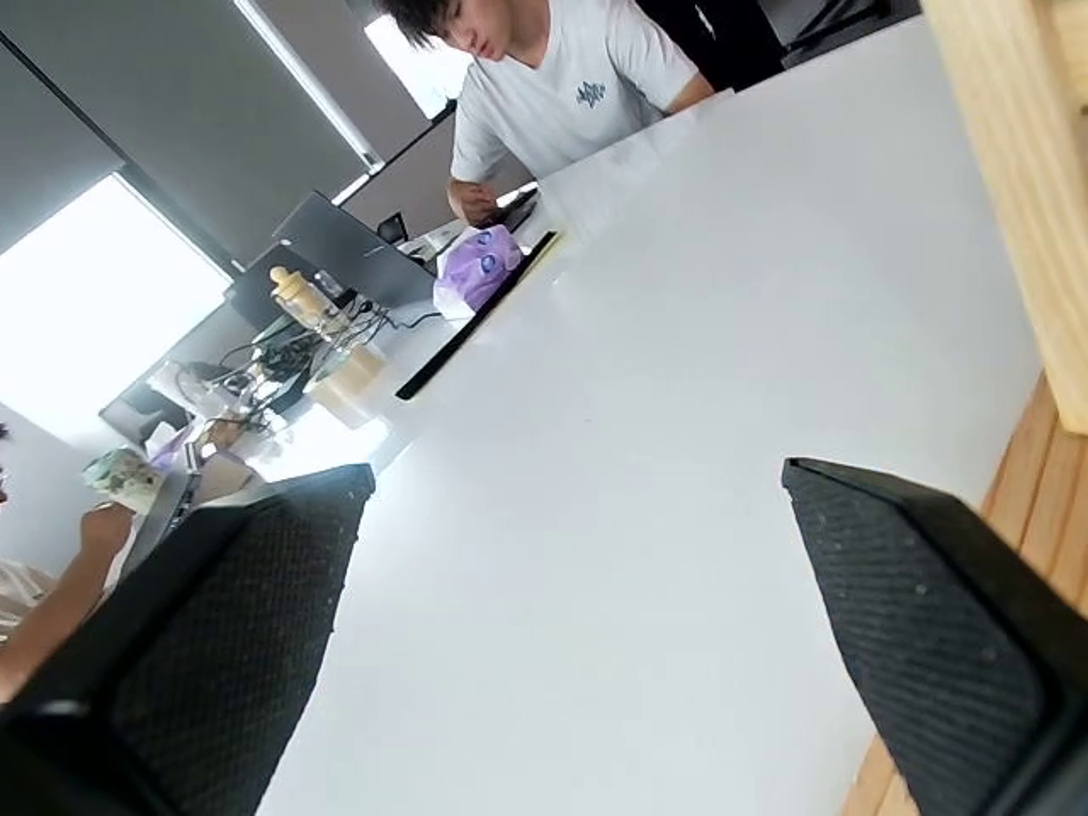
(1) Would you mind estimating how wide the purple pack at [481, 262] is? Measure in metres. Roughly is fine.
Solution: 0.08 metres
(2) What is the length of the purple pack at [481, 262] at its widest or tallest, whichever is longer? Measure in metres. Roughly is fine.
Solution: 0.14 metres
